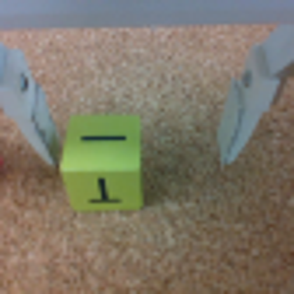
Could you tell me whether the yellow block would fit into a gap 61 millimeters wide? yes
How far does the yellow block lie from the point of view of this shot? Use mm. Just the number. 153
